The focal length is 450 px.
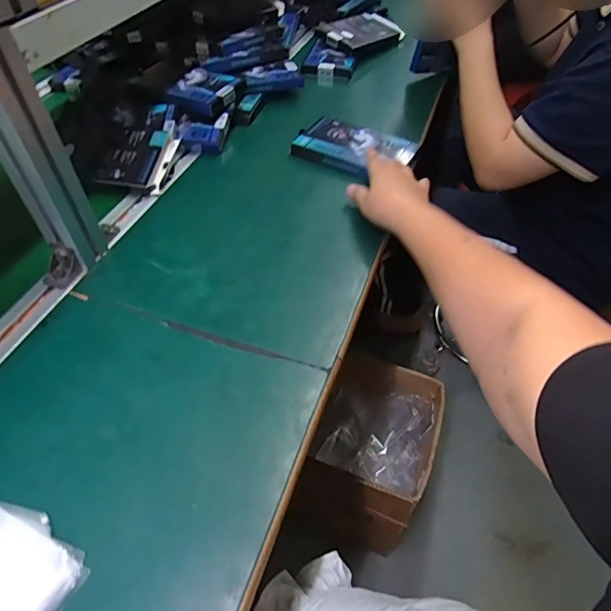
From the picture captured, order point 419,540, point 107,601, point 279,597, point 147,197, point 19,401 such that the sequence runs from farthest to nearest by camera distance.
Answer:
1. point 419,540
2. point 147,197
3. point 279,597
4. point 19,401
5. point 107,601

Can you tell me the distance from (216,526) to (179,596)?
0.048 m

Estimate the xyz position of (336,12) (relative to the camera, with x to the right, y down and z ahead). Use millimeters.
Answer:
(66, -623, 955)

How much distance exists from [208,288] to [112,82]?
446 millimetres

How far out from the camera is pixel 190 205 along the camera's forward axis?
0.578 metres

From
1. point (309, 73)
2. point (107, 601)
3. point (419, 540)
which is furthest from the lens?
point (419, 540)

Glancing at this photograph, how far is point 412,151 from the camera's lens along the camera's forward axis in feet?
2.090

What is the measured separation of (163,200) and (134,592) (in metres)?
0.441

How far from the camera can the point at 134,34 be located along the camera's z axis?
0.812 m

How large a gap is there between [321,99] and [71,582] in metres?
0.755

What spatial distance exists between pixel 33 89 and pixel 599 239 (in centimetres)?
81.5

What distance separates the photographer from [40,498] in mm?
341

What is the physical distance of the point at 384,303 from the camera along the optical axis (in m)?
1.252

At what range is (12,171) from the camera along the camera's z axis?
41.5 centimetres

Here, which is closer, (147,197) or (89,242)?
(89,242)

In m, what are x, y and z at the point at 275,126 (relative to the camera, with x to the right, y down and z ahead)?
(-0.048, -0.280, 0.704)

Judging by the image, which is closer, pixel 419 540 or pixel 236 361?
pixel 236 361

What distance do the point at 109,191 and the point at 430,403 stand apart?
2.149ft

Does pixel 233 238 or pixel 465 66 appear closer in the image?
pixel 233 238

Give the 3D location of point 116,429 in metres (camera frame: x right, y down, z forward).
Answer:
(-0.161, 0.106, 0.384)

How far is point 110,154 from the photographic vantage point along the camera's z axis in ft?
1.972

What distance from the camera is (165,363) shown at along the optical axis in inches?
16.74

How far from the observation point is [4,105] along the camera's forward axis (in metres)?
0.364
